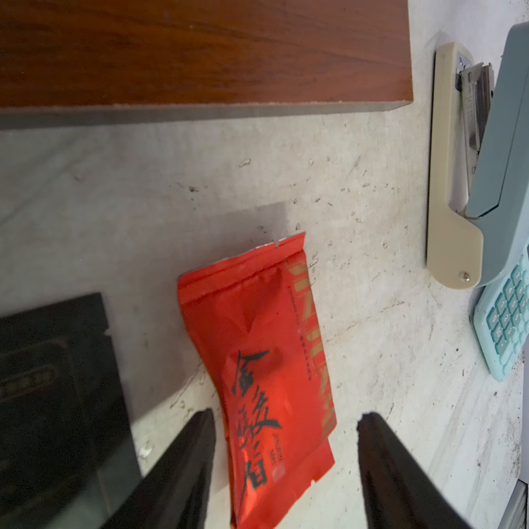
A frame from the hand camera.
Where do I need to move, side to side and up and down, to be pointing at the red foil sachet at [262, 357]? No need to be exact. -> 1 cm to the left / 1 cm up
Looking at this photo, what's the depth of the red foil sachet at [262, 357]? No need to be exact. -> 11 cm
